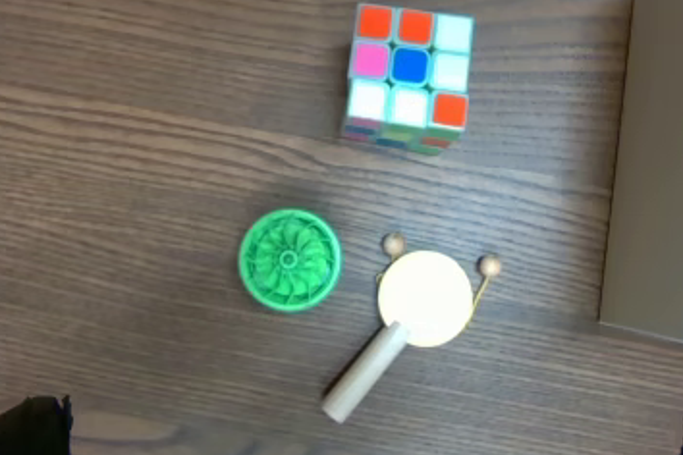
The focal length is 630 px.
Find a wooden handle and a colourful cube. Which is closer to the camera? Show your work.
Wooden handle: at (382, 349), depth ~ 32.3 cm
Colourful cube: at (408, 103), depth ~ 29.1 cm
Comparison: 29.1 < 32.3
Closer: colourful cube
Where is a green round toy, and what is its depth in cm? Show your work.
Pixel: (292, 247)
Endpoints: (240, 260), (342, 260)
Span in the image = 342 - 240 = 102 px
Real span ~ 5.1 cm
Distance = focal length * real span / span in the image = 630 * 5.1 / 102 = 31.5 cm
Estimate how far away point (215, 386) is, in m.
0.330
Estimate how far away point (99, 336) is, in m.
0.329
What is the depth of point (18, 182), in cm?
33.3
